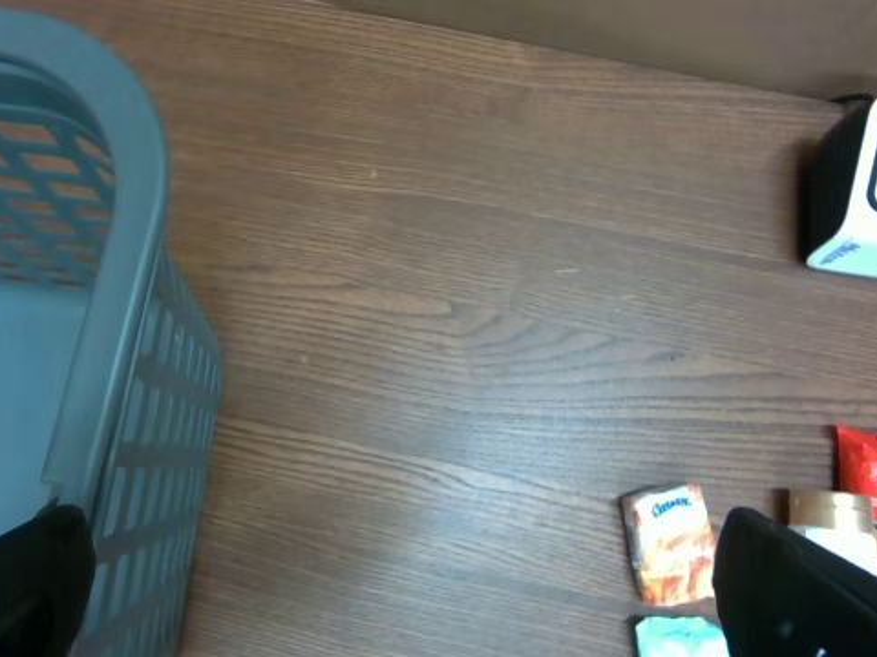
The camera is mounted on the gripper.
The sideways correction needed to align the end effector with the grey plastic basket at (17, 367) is 27.4 centimetres to the left.
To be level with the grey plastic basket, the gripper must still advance 30.0 centimetres.
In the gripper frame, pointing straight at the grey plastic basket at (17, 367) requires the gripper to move down.
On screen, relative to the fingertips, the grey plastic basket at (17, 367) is higher.
